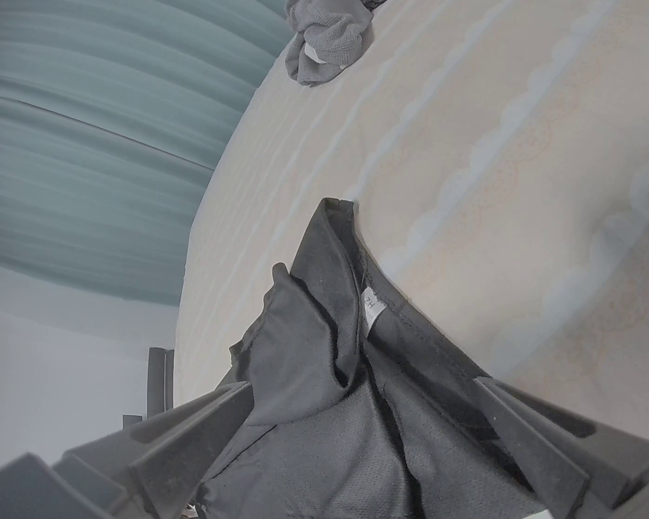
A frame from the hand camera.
> Next: the point at (516, 126) or the point at (208, 180), which is closer to the camera? Reply in plain English.
It looks like the point at (516, 126) is nearer.
> Of the point at (173, 129) and the point at (550, 312), which has the smaller depth? Reply in plain English.
The closer one is the point at (550, 312).
> Say the depth of the point at (154, 235). Roughly is fine. Reply in plain English.
The depth is 1.7 metres.
> which one is more distant the point at (199, 195) or the point at (512, 375)
Reply in plain English.
The point at (199, 195) is further away.
